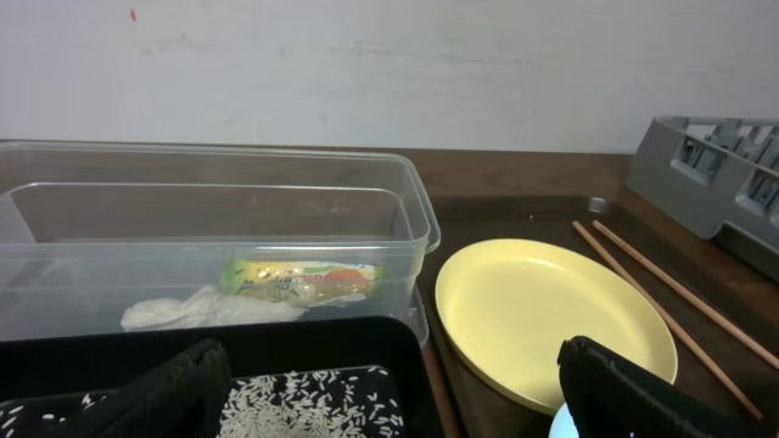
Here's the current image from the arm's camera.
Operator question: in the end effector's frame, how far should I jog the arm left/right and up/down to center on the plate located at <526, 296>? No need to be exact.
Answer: 5 inches to the right and 6 inches down
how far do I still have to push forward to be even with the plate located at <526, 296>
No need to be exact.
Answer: 8 inches
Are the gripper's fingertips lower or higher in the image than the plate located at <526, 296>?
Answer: lower
